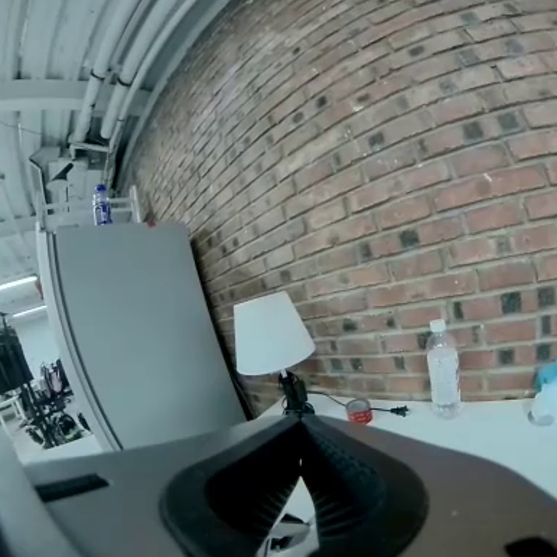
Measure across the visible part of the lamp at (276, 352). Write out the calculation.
Actual size ≈ 19.0 cm
Endpoints: (235, 355), (312, 351)
Size in pixels = √((312 - 235)² + (355 - 351)²) = 77 px
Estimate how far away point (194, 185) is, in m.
0.814
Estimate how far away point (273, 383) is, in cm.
82.2
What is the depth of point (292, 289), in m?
0.648
